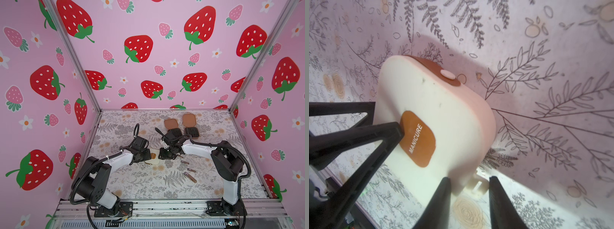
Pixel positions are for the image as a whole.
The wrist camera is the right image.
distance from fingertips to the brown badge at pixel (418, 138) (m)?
0.052 m
